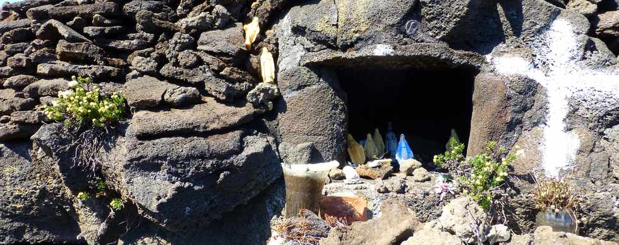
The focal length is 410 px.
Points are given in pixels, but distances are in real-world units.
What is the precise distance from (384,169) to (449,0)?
165 cm

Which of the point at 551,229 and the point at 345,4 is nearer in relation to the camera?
the point at 551,229

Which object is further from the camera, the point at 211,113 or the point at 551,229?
the point at 211,113

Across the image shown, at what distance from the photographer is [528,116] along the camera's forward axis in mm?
3535

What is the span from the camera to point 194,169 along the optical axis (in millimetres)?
3213

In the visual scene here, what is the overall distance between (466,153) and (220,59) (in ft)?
8.68

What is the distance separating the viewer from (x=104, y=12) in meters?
4.00

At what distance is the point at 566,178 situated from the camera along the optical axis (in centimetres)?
333

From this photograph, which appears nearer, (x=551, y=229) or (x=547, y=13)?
(x=551, y=229)

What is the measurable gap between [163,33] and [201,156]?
1.52 metres

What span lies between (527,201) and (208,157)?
8.72 ft

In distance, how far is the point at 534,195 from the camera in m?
3.34

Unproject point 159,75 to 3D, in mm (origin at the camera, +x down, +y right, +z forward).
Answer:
(-451, -1436, 3900)

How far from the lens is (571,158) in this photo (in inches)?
132

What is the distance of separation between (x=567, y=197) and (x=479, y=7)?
1.71 m

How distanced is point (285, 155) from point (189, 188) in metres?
1.06

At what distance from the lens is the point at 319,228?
10.4 feet

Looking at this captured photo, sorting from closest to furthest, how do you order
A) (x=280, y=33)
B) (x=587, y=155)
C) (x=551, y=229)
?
(x=551, y=229)
(x=587, y=155)
(x=280, y=33)

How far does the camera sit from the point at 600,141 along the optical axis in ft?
11.0

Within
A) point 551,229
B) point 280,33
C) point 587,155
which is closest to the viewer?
point 551,229

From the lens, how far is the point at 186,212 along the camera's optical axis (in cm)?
323

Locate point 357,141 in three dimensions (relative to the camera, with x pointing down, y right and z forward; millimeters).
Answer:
(229, 594, 5004)

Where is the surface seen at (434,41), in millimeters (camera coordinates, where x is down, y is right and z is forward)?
(-712, 1103, 3602)
